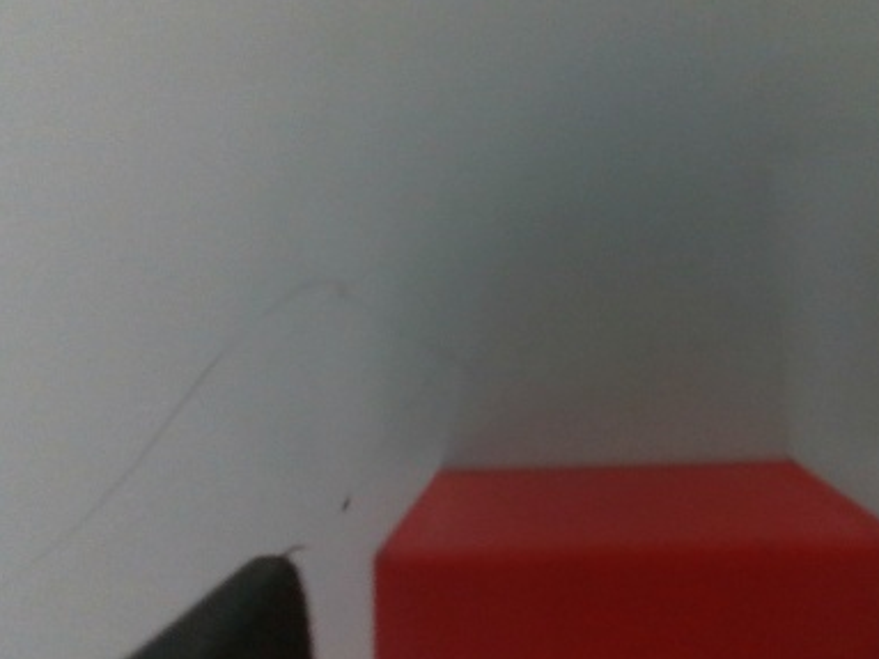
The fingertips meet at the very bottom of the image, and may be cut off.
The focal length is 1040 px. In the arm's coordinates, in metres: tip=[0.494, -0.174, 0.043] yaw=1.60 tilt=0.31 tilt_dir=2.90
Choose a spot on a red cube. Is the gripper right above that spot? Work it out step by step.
Red cube: pixel (641, 618)
Going straight down, the gripper lands at: (616, 629)
Error right in the picture ≈ 0.001 m
Error up in the picture ≈ 0.004 m
Picture right, in the arm's axes = (cos(yaw), sin(yaw)) = (cos(1.60), sin(1.60)) = (-0.029, 1.000)
Picture up, in the arm's axes = (-sin(yaw), cos(yaw)) = (-1.000, -0.029)
Move = error right · picture right + error up · picture up = 0.001 · (-0.029, 1.000) + 0.004 · (-1.000, -0.029) = (-0.004, 0.001) m
Target = tip + move = (0.494, -0.174) + (-0.004, 0.001) = (0.490, -0.173) m
Length of the move = √((-0.004)² + 0.001²) = 0.004 m
Lined up (within 0.02 m)? 0.004 < 0.02, so yes
